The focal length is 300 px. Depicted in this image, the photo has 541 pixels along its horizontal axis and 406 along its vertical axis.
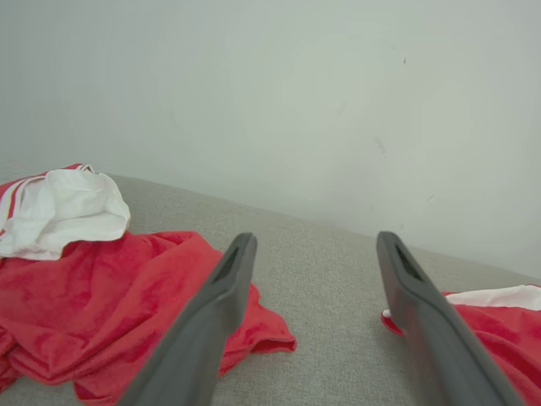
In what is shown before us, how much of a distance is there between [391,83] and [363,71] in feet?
0.19

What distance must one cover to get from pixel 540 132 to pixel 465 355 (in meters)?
0.74

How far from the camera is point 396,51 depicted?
1.756 feet

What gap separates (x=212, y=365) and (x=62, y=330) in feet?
0.54

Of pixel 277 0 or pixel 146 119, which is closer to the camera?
pixel 277 0

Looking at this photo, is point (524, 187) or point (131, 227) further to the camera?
point (524, 187)

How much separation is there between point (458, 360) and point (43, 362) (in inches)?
8.23

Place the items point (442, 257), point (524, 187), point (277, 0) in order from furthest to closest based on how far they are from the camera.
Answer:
point (524, 187) > point (277, 0) > point (442, 257)

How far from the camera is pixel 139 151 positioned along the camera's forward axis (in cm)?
68.2

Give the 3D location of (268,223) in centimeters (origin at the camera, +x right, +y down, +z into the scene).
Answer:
(-0.1, 2.7, 40.6)

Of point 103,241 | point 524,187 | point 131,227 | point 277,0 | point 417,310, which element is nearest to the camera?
point 417,310

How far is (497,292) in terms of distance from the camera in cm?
30.9

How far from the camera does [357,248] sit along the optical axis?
15.41 inches

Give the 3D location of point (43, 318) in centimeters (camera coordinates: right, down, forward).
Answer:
(-13.4, 6.9, 18.9)

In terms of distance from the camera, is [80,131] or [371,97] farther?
[80,131]

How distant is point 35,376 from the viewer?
173mm

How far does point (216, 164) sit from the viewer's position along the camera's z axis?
0.68 meters

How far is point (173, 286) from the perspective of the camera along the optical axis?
0.21 m

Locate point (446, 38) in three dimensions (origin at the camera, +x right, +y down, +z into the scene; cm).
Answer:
(31.5, -29.8, 51.4)

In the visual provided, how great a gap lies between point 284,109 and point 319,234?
0.30 metres

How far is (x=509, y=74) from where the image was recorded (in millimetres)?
523

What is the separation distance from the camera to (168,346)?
6.5 cm

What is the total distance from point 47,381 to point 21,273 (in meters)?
0.08
